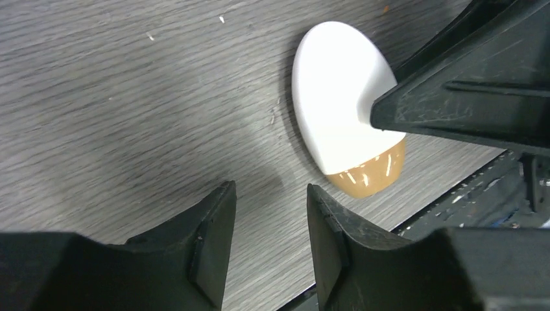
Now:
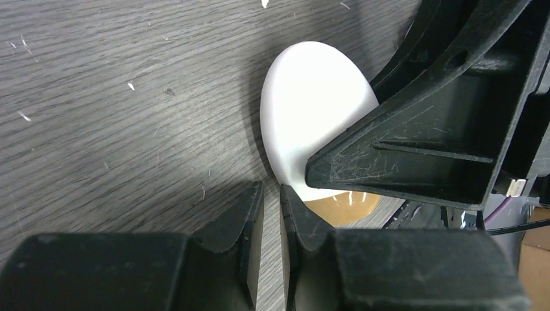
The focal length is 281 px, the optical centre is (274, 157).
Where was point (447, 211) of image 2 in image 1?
[535, 190]
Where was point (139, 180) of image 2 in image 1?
[223, 97]
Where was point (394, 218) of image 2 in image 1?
[463, 184]
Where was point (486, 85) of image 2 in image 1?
out of view
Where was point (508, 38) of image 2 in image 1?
out of view
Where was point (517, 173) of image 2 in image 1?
moved
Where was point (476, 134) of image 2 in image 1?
out of view
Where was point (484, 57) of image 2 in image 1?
out of view
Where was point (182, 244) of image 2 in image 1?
on the gripper
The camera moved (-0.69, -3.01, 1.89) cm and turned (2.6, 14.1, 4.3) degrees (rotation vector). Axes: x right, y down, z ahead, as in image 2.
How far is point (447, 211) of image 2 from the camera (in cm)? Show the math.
Same point in image 1: (535, 190)
Lens distortion: small
With the camera's turn undone = (535, 190) rotated by (-2.6, -14.1, -4.3) degrees = (431, 182)
Shift in y = 182 - 211 = -29 px
Pixels from centre = 182 - 157 = 25 px
Depth = (focal length · move down - pixels from centre · move ahead) / shift = (281 · (-3.01) - 25 · 1.89) / (-29) = (-845.81 - 47.25) / (-29) = -893.06 / (-29) = 30.8 cm
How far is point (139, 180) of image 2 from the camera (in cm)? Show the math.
Same point in image 1: (223, 97)
Lens distortion: small
With the camera's turn undone = (223, 97) rotated by (-2.6, -14.1, -4.3) degrees = (143, 113)
Shift in y = 113 - 180 = -67 px
Pixels from centre = 113 - 157 = -44 px
Depth = (focal length · move down - pixels from centre · move ahead) / shift = (281 · (-3.01) - (-44) · 1.89) / (-67) = (-845.81 - (-83.16)) / (-67) = -762.65 / (-67) = 11.4 cm
